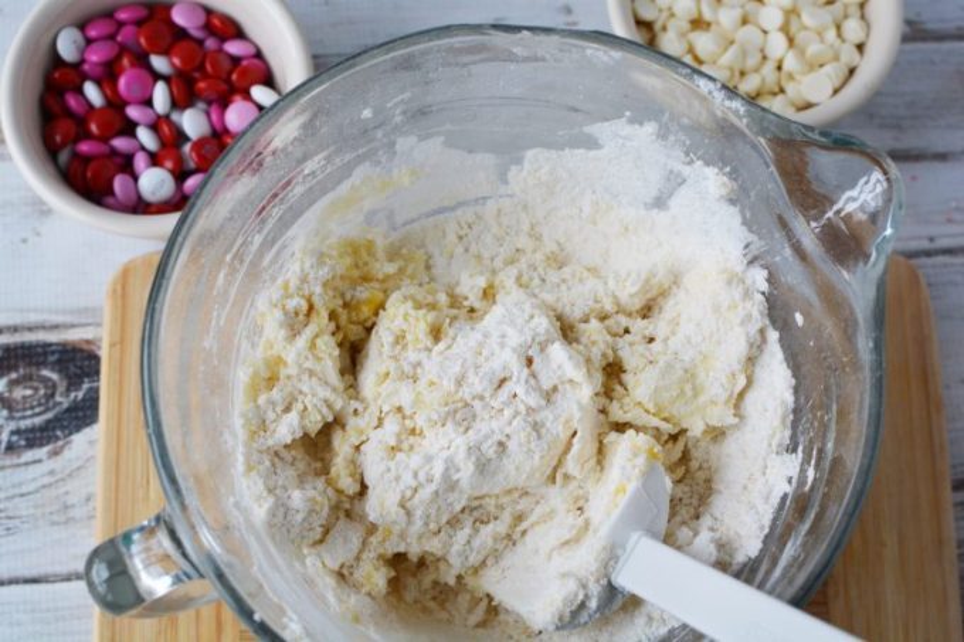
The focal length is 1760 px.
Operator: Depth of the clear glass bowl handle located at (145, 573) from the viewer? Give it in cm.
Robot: I'd say 54 centimetres.
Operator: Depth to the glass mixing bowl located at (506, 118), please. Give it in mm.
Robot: That's 608 millimetres.
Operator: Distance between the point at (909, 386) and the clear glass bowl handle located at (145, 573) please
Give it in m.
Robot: Roughly 0.29 metres.
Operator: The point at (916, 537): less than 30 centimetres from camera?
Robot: no
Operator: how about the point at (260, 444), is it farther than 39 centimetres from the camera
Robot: yes
